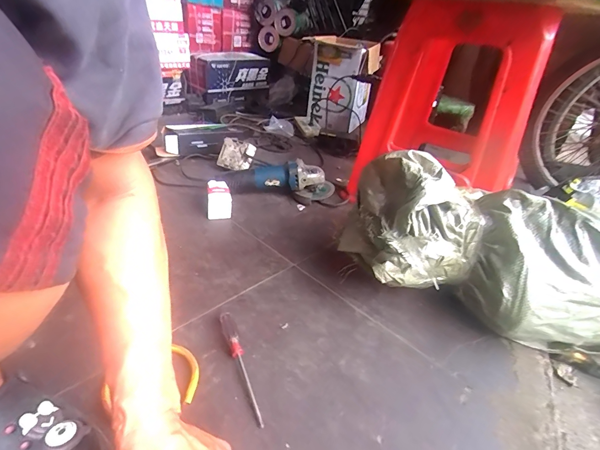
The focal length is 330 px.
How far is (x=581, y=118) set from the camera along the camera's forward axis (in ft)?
3.306

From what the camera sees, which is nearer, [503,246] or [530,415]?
[530,415]

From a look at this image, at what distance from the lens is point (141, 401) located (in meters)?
0.258

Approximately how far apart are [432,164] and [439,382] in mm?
302

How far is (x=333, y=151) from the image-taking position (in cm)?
122.9

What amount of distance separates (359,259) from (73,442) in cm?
45.3

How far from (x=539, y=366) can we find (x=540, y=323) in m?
0.070

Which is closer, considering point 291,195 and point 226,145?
point 291,195

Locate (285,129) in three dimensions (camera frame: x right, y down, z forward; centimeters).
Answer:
(-6.0, -38.7, 134.1)

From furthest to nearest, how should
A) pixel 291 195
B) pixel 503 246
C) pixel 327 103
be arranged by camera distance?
1. pixel 327 103
2. pixel 291 195
3. pixel 503 246

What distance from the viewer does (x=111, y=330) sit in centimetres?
26.8

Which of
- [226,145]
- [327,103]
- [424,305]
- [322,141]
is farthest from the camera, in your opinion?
[327,103]

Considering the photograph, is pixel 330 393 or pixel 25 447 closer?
pixel 25 447

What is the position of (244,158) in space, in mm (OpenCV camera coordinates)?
(-158, -188, 946)

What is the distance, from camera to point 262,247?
67.1 cm

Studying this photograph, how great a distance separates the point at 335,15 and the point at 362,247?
1.664m

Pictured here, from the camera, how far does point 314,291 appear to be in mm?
576

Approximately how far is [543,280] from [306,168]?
547mm

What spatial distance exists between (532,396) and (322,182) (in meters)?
0.587

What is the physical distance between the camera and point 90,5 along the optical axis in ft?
0.485

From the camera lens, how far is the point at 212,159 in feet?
3.353

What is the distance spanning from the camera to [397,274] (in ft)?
1.644

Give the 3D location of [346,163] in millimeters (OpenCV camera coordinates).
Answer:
(160, -210, 1144)
